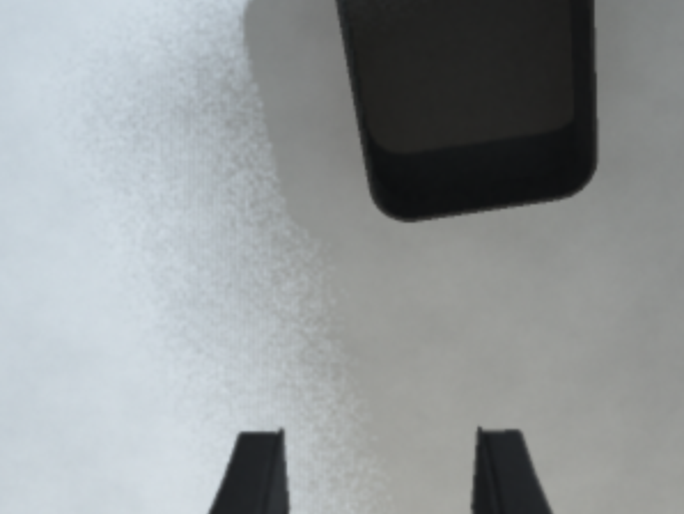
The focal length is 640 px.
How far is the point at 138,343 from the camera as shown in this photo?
410 mm

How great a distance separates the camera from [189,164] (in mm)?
351

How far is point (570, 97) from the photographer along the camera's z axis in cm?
32.1

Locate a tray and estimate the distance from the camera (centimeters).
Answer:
(473, 65), 31.5 centimeters

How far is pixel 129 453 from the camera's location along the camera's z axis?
0.454m

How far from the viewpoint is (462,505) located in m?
0.472

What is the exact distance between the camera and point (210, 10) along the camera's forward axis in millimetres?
310
